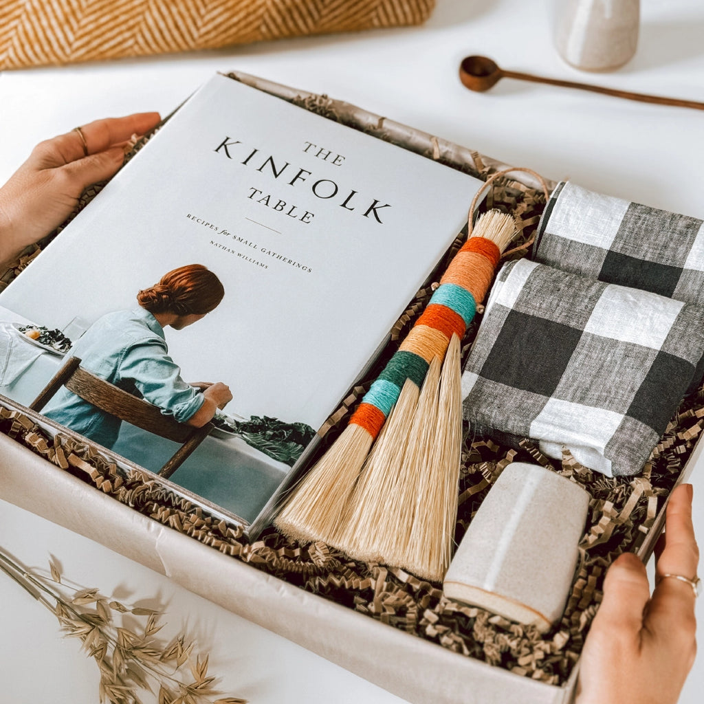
The ceramic cup at (521,546) less wide than 30 mm?
Options: Yes | No
No
What's the physical length of the tampico broom at (381,397)?
Options: 186 mm | 263 mm
263 mm
Is the colourful yarn wrapping at (432,328) more than 10 mm in width?
Options: Yes | No
Yes
I need the length of the colourful yarn wrapping at (432,328).
Options: 81 mm | 158 mm
158 mm
